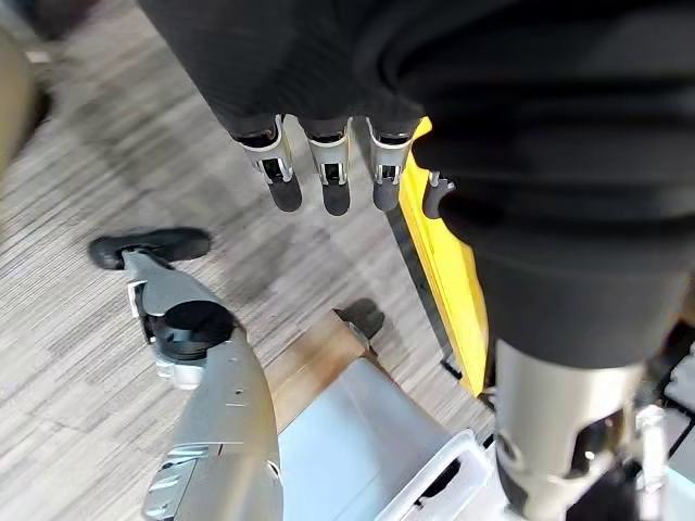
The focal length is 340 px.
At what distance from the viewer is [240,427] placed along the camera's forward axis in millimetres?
273

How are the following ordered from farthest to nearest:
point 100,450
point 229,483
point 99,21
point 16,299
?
point 100,450
point 16,299
point 99,21
point 229,483

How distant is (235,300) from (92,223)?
0.270m

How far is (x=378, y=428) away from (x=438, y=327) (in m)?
0.524

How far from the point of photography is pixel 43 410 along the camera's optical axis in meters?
0.624

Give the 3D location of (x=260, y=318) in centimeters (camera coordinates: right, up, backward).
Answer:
(-21.1, -8.6, -75.4)

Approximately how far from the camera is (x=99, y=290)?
1.945 feet

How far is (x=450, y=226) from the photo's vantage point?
0.071 metres

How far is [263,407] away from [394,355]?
2.498 ft

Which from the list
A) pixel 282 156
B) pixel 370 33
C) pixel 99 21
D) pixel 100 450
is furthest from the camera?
pixel 100 450

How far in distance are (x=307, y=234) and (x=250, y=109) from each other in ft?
2.134

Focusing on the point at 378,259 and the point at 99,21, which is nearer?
the point at 99,21

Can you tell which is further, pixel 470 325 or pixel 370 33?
pixel 470 325

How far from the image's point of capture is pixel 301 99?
7.7 cm

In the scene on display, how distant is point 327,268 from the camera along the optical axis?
0.787m

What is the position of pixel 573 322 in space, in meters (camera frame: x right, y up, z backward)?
(0.038, -0.007, -0.059)

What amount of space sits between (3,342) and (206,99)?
0.736 meters

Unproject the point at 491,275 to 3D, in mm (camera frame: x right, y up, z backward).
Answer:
(27, 1, -67)

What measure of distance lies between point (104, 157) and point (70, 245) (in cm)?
15.4

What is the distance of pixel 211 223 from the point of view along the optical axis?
0.630 metres

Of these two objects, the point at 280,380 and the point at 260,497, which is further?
the point at 280,380

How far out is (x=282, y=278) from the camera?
74.2 cm

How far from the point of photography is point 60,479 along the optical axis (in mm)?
683
